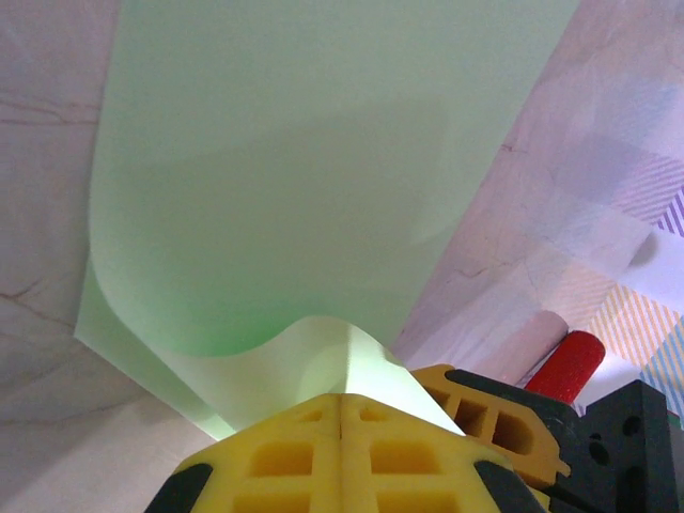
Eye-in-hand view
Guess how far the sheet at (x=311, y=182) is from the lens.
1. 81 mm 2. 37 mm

1

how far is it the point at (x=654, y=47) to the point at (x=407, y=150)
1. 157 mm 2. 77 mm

1

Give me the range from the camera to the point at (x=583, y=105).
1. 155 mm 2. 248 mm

1

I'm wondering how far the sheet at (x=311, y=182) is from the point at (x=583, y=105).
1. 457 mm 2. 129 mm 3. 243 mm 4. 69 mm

2

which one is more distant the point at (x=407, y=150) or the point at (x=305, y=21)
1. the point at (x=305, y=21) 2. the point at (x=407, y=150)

2

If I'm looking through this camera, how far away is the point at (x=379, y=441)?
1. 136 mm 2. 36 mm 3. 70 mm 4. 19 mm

3

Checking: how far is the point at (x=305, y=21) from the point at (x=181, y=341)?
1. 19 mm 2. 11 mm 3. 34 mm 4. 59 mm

4

